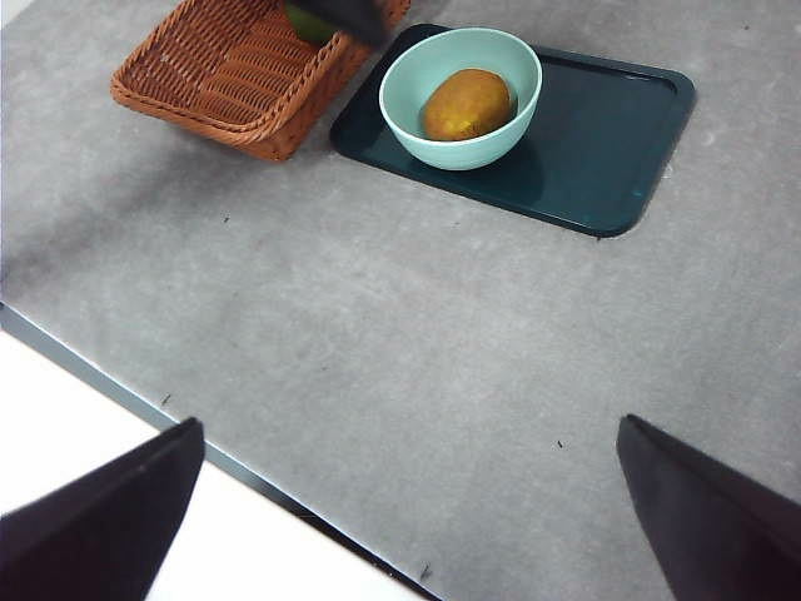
### Compared to the tray @ column 582, row 172, is the mint-green bowl @ column 418, row 71 more to the left or to the right in this photo?
Left.

### To place the mint-green bowl @ column 418, row 71 at the tray @ column 582, row 172, would a person move it down or up in the picture?
Down.

